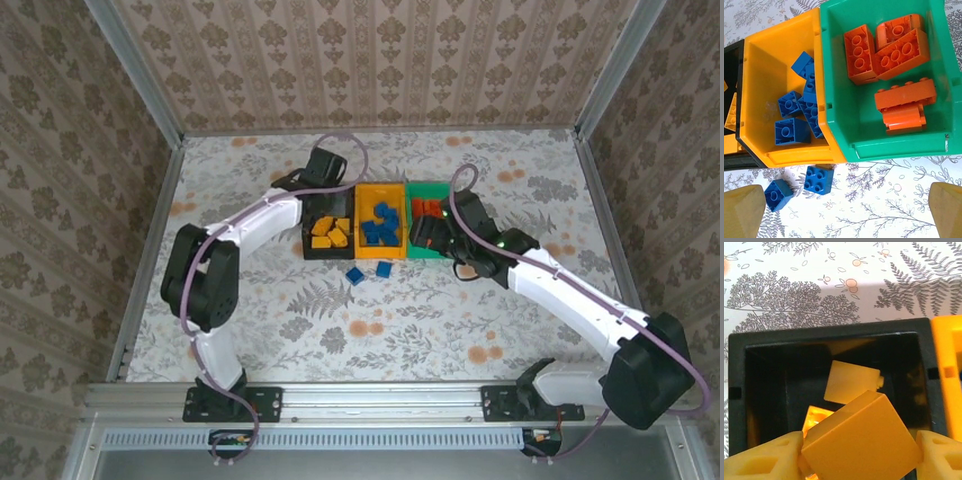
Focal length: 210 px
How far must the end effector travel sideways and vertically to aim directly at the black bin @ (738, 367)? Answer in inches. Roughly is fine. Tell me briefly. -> The offset is 3 in left and 1 in up.
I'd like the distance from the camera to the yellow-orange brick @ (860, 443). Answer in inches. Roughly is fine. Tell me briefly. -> Roughly 3 in.
